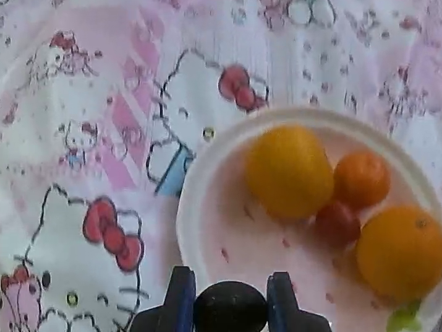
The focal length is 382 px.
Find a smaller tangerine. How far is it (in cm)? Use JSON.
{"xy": [361, 179], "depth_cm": 25.4}
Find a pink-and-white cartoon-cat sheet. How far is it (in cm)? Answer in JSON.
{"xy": [288, 5], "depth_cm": 34.3}
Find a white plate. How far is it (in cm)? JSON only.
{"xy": [208, 222], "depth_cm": 24.4}
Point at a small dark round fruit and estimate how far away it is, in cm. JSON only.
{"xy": [231, 313], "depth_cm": 11.3}
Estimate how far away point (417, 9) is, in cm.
37.9
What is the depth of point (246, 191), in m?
0.267
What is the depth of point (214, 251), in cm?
23.8
